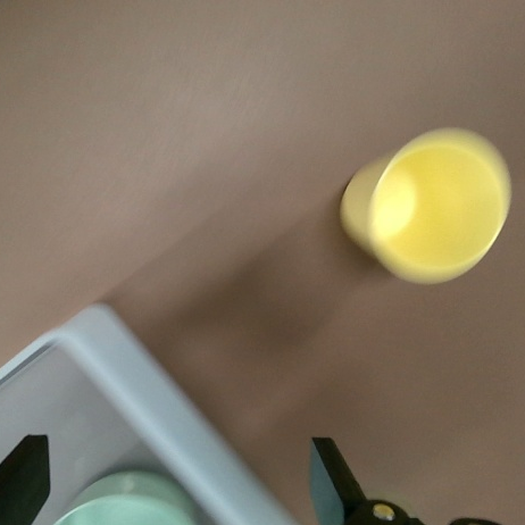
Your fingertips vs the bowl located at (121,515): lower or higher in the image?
The fingertips are higher in the image.
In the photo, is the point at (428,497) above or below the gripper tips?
In the photo, the point at (428,497) is below the gripper tips.
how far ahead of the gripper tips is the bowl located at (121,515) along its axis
The bowl located at (121,515) is 16.9 cm ahead.
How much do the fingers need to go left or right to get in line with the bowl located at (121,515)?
6.0 cm left to line up with the bowl located at (121,515).
